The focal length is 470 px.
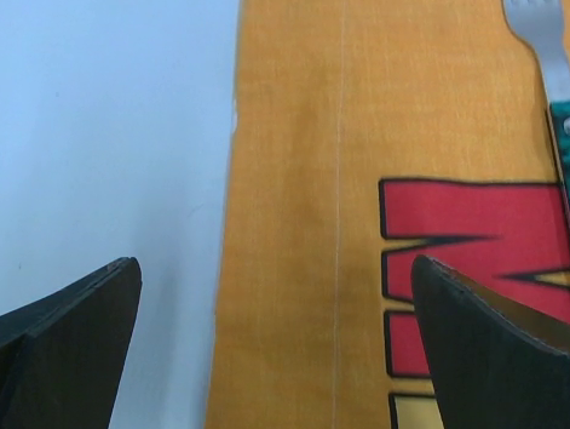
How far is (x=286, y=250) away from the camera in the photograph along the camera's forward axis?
189 millimetres

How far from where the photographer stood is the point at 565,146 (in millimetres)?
183

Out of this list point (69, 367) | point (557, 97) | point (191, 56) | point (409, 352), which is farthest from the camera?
point (191, 56)

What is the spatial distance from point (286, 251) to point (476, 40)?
0.415ft

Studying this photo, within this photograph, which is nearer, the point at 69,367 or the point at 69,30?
the point at 69,367

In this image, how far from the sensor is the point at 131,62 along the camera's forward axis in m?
0.230

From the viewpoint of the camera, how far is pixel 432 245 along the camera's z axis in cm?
18.4

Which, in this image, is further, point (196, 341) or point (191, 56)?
point (191, 56)

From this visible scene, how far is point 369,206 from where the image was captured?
7.52 inches

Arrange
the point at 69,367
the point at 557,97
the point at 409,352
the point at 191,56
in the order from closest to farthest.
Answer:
the point at 69,367 < the point at 409,352 < the point at 557,97 < the point at 191,56

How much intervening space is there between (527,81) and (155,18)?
7.01 inches

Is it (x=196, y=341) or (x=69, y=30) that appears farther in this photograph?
(x=69, y=30)

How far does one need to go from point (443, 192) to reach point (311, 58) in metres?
0.084

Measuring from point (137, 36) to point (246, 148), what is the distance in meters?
0.089

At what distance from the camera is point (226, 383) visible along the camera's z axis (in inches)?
6.90

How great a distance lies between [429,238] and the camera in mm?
185

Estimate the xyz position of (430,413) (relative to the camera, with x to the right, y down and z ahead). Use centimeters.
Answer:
(5.0, 6.9, 16.6)

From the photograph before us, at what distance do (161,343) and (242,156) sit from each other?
8.4 cm

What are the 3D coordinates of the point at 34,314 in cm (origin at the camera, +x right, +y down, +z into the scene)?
(-5.2, 2.1, 9.6)

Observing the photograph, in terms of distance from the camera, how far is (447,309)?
0.120 m

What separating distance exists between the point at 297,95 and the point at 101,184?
9.7 centimetres

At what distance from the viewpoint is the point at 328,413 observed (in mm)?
169

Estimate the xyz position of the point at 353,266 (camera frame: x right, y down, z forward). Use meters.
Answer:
(0.027, 0.020, 0.185)
